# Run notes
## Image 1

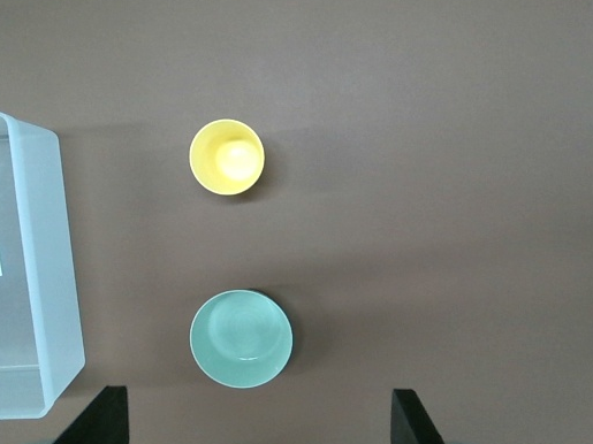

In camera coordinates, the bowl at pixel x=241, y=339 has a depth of 57 centimetres.
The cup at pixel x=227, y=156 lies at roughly 53 centimetres from the camera.
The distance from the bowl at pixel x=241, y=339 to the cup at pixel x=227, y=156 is 23 centimetres.
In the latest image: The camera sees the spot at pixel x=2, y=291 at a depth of 56 centimetres.
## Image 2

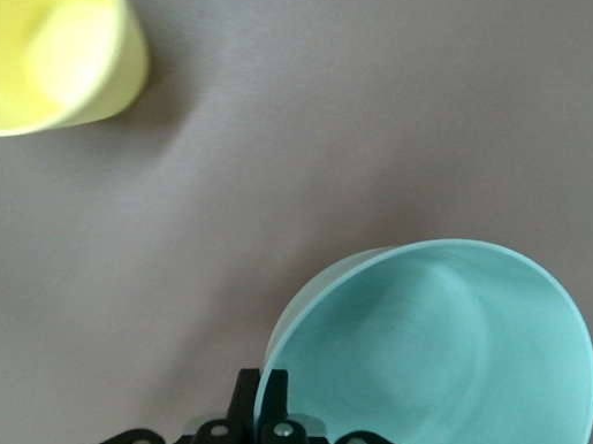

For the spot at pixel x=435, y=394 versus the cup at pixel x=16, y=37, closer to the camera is the cup at pixel x=16, y=37.
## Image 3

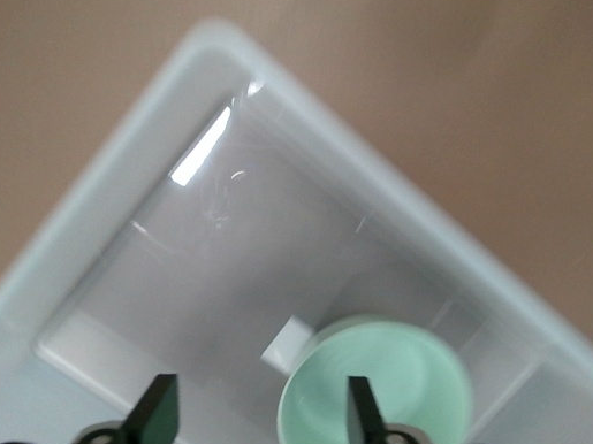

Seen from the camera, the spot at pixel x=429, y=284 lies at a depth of 31 centimetres.
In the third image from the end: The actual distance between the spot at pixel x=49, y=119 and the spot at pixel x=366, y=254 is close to 42 centimetres.
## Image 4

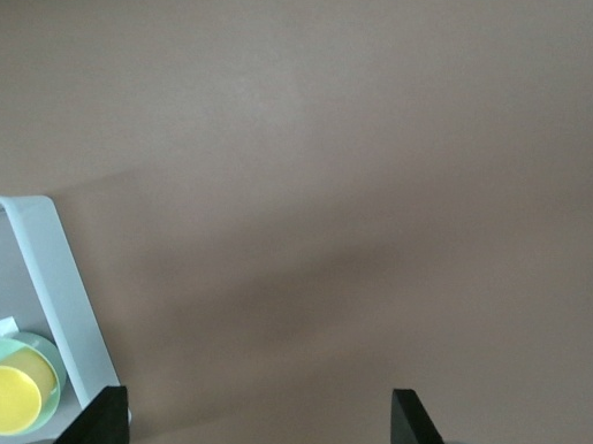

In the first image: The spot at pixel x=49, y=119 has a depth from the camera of 53 centimetres.
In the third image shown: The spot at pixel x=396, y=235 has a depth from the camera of 30 centimetres.
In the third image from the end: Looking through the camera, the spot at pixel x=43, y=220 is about 22 centimetres away.
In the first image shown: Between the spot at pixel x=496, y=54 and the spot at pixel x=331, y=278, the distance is 32 centimetres.
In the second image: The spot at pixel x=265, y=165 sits 22 centimetres from the camera.
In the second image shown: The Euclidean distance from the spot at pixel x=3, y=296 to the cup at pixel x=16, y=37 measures 12 centimetres.
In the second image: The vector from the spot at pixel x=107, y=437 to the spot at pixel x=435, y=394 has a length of 18 centimetres.
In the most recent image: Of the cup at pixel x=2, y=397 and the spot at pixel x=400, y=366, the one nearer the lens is the cup at pixel x=2, y=397.
